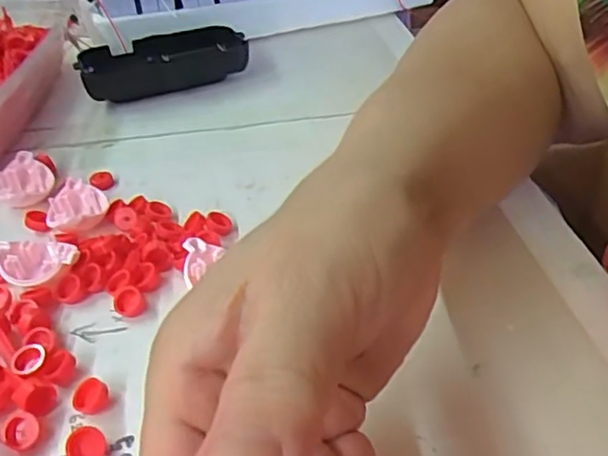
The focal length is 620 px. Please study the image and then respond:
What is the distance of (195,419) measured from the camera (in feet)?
0.48

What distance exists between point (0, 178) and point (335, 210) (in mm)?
236

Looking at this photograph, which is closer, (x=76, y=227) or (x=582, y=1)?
(x=582, y=1)

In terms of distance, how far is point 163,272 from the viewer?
0.28 meters

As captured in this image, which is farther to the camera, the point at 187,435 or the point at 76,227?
the point at 76,227

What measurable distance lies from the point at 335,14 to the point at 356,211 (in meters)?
0.39

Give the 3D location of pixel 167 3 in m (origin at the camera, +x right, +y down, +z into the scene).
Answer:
(-0.098, -0.161, 0.446)

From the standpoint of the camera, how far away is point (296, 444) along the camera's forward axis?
0.11 m

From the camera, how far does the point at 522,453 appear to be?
0.20m

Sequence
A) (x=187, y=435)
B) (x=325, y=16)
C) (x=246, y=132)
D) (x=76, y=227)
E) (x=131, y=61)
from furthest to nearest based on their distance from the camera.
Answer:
(x=325, y=16) → (x=131, y=61) → (x=246, y=132) → (x=76, y=227) → (x=187, y=435)

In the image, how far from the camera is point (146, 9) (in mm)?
447

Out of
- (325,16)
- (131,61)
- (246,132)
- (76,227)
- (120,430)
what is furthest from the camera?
(325,16)

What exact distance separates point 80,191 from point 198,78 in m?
0.15

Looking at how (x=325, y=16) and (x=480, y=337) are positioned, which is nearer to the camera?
(x=480, y=337)

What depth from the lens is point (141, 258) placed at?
10.73 inches

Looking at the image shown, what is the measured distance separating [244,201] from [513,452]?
0.18 meters

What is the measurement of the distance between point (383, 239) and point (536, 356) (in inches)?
4.70

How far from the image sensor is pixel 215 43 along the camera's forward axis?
0.45 meters

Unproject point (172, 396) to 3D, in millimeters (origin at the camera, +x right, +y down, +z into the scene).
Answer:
(-31, 40, 147)

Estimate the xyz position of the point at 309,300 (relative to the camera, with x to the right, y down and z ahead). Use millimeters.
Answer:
(1, 16, 134)

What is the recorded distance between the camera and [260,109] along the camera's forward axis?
15.75 inches

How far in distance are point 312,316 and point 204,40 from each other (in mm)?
357

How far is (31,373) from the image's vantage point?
0.744ft
